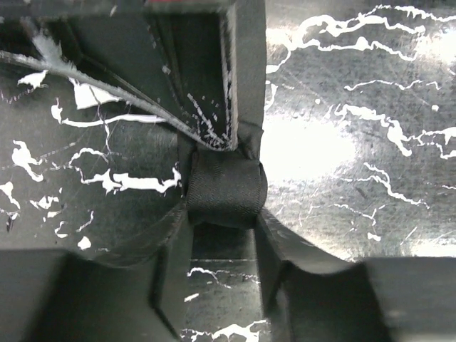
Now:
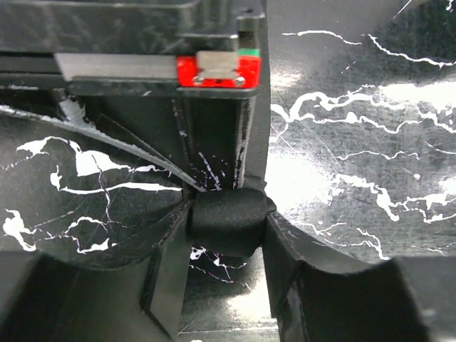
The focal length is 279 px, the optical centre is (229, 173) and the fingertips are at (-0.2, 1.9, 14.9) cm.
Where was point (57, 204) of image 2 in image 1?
[59, 136]
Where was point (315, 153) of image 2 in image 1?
[320, 83]
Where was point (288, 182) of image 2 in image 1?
[290, 114]
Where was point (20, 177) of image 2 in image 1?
[23, 110]
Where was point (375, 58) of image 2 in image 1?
out of view
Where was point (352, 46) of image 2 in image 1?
out of view
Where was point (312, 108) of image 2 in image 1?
[317, 34]
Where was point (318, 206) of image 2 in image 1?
[322, 140]
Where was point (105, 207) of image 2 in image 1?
[104, 139]
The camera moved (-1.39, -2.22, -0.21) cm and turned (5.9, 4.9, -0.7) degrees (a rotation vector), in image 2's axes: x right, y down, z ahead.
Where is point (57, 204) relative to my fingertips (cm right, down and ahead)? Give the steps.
Match in image 1: (59, 136)
Lens distortion: small
Without the rotation = (59, 136) rotated by (-5.9, -4.9, 0.7) degrees = (26, 161)
Disparity in y = 161 − 204 = -43 px
Pixels from centre = 161 − 173 = -12 px
Depth = (focal length × move down − pixels from centre × move ahead) / disparity = (279 × (-2.22) − (-12) × (-0.21)) / (-43) = (-619.38 − 2.52) / (-43) = -621.9 / (-43) = 14.5 cm
Right of the camera = (x − centre x) × depth / focal length = (57 − 229) × 14.5 / 279 = -8.9 cm
Down from the camera = (y − centre y) × depth / focal length = (204 − 173) × 14.5 / 279 = 1.6 cm
From the fingertips = (right, down, depth) − fingertips = (-8.9, 1.6, 14.5) − (-0.2, 1.9, 14.9) = (-8.7, -0.3, -0.4) cm
Would the fingertips close on that exact spot? no
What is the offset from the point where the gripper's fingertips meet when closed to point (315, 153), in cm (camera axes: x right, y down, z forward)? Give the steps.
Match in image 1: (320, 83)
Lens distortion: small
Without the rotation = (320, 83) rotated by (-5.9, -4.9, 0.7) degrees = (293, 116)
Disparity in y = 116 − 153 = -37 px
Pixels from centre = 116 − 173 = -57 px
Depth = (focal length × move down − pixels from centre × move ahead) / disparity = (279 × (-2.22) − (-57) × (-0.21)) / (-37) = (-619.38 − 11.97) / (-37) = -631.35 / (-37) = 17.1 cm
Right of the camera = (x − centre x) × depth / focal length = (315 − 229) × 17.1 / 279 = 5.3 cm
Down from the camera = (y − centre y) × depth / focal length = (153 − 173) × 17.1 / 279 = -1.2 cm
From the fingertips = (right, down, depth) − fingertips = (5.3, -1.2, 17.1) − (-0.2, 1.9, 14.9) = (5.5, -3.1, 2.2) cm
Would the fingertips close on that exact spot? no
